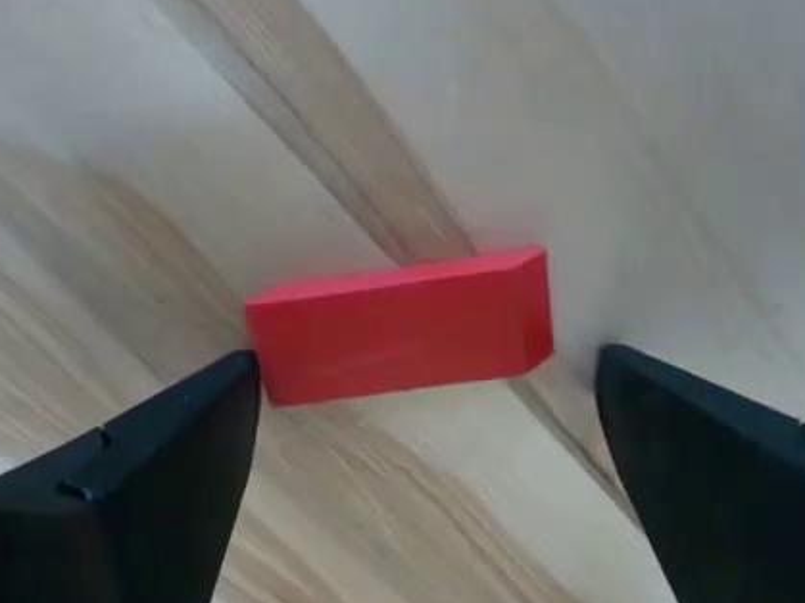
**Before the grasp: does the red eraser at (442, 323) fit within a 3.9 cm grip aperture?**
yep

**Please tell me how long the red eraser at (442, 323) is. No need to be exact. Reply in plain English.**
End to end, the red eraser at (442, 323) spans about 5 cm.

